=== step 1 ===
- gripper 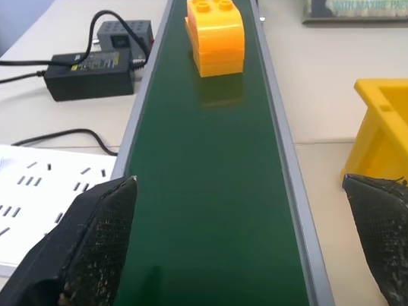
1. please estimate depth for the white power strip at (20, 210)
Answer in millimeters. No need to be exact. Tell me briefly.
Looks like 203 millimeters.
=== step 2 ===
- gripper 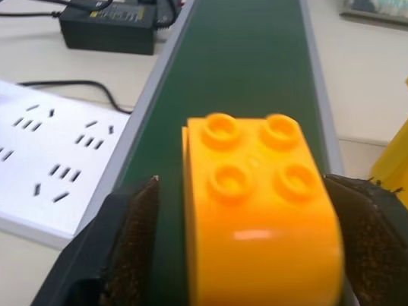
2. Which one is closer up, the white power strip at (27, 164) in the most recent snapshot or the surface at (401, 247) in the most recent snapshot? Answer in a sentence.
The surface at (401, 247) in the most recent snapshot is closer.
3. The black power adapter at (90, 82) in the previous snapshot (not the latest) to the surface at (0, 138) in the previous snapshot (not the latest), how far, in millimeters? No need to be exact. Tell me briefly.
Close to 102 millimeters.
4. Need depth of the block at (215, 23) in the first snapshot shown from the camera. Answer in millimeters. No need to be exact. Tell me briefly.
Maybe 205 millimeters.
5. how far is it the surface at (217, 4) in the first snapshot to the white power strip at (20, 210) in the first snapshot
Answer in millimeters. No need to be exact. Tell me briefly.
roughly 199 millimeters
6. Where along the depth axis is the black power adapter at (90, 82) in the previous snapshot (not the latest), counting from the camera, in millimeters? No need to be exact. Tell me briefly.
Around 327 millimeters.
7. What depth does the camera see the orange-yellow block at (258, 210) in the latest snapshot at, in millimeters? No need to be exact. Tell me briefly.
72 millimeters, roughly.
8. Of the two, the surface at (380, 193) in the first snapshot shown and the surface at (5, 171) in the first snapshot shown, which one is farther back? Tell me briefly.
The surface at (5, 171) in the first snapshot shown.
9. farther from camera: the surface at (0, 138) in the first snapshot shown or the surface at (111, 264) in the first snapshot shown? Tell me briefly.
Probably the surface at (0, 138) in the first snapshot shown.
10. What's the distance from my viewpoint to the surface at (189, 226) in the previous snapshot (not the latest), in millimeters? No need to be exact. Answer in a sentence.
Its depth is about 133 millimeters.
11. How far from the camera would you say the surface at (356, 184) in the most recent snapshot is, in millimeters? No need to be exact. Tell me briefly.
Around 85 millimeters.
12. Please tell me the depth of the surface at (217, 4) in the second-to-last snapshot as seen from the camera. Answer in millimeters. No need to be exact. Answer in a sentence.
It's about 221 millimeters away.
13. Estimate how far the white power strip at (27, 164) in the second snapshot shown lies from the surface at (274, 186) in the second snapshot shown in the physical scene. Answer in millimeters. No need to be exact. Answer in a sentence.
They're about 155 millimeters apart.
